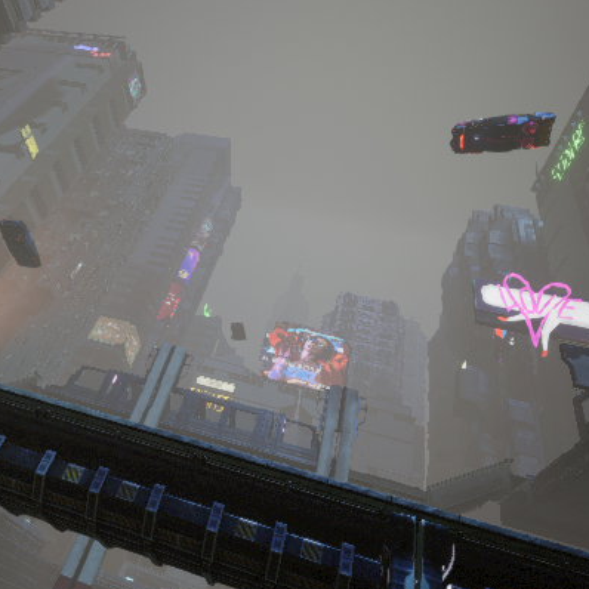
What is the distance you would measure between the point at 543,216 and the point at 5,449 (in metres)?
86.5

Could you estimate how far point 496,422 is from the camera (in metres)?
75.9

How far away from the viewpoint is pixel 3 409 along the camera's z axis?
10748 millimetres

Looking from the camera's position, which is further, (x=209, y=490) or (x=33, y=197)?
(x=33, y=197)

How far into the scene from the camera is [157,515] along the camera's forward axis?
1011 cm

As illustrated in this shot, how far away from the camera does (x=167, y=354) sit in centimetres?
3854

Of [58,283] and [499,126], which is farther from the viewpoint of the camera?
[58,283]

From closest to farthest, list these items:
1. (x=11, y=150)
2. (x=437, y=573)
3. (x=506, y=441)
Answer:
1. (x=437, y=573)
2. (x=11, y=150)
3. (x=506, y=441)

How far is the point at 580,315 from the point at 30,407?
61.7 meters

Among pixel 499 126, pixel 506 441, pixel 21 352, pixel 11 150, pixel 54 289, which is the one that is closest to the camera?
pixel 499 126

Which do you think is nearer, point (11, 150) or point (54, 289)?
point (11, 150)

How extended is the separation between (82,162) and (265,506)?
233 ft

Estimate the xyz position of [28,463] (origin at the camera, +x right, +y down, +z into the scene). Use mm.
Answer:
(-6082, 3828, 10325)

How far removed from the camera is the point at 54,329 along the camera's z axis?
2614 inches

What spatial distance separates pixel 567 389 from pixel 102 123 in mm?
78810

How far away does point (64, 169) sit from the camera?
6435cm

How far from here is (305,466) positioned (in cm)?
3541

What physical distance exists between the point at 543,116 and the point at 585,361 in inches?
518

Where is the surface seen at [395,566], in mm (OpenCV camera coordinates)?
(1826, 5183, 10006)

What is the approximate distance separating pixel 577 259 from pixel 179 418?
188 feet

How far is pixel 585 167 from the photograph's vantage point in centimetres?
7054

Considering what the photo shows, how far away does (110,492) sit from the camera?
1018 cm

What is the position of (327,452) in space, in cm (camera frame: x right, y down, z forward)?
(196, 1093, 3512)
